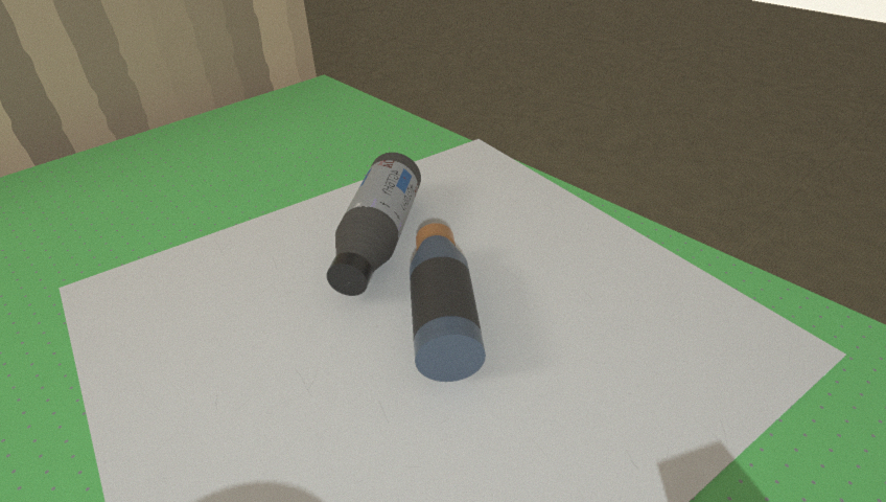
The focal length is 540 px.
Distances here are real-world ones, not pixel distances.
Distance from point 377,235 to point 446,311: 9.9 centimetres
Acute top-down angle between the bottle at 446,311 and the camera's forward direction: 4°
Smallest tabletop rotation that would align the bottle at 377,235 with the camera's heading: 11°
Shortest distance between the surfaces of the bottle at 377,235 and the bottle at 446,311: 1.4 centimetres
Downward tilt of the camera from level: 38°
